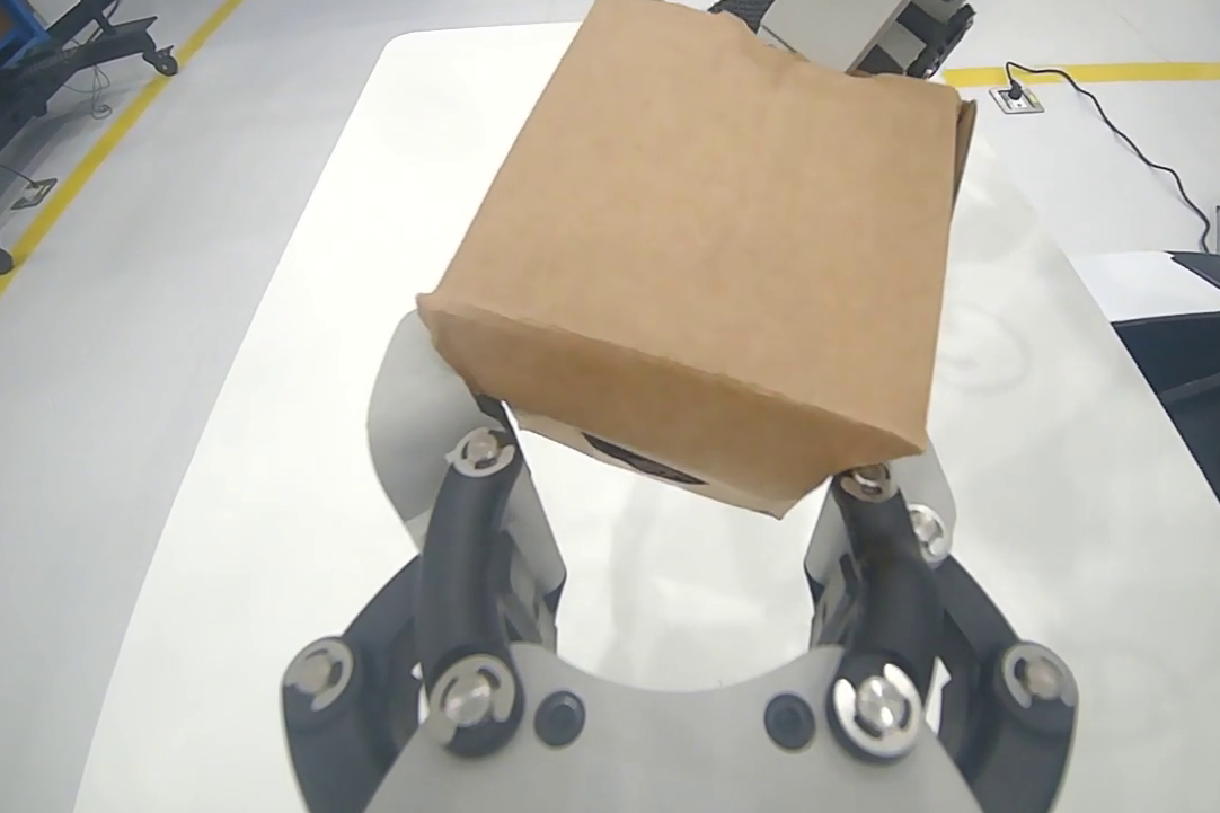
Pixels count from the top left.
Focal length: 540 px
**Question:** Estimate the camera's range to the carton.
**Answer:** 3.5 in

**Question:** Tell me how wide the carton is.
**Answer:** 3.0 in

